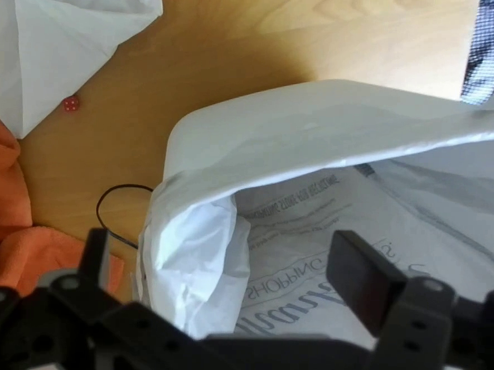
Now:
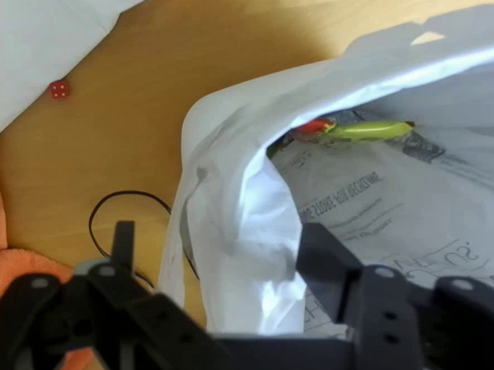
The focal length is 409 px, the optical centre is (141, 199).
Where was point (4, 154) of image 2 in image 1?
[28, 153]
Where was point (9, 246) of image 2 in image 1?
[33, 224]
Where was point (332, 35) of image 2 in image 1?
[305, 56]
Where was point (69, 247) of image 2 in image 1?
[81, 226]
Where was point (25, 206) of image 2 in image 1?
[45, 193]
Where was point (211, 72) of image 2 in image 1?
[197, 88]
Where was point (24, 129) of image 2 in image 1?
[43, 134]
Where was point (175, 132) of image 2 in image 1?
[167, 136]
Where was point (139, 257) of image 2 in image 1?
[137, 235]
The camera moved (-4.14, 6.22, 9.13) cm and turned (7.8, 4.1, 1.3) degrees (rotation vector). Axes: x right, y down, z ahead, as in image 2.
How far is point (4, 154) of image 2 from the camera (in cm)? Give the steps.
In image 1: (28, 153)
Lens distortion: small
Without the rotation = (28, 153) rotated by (-7.8, -4.1, -1.3) degrees = (-4, 211)
Parallax in y = 211 - 154 = 57 px
Pixels from centre = 211 - 199 = 12 px
Depth = (focal length * move down - pixels from centre * move ahead) / parallax = (409 * 6.22 - 12 * 9.13) / 57 = (2543.98 - 109.56) / 57 = 2434.42 / 57 = 42.7 cm
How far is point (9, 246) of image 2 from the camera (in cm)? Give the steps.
In image 1: (33, 224)
Lens distortion: small
Without the rotation = (33, 224) rotated by (-7.8, -4.1, -1.3) degrees = (0, 285)
Parallax in y = 285 - 246 = 39 px
Pixels from centre = 285 - 199 = 86 px
Depth = (focal length * move down - pixels from centre * move ahead) / parallax = (409 * 6.22 - 86 * 9.13) / 39 = (2543.98 - 785.18) / 39 = 1758.8 / 39 = 45.1 cm
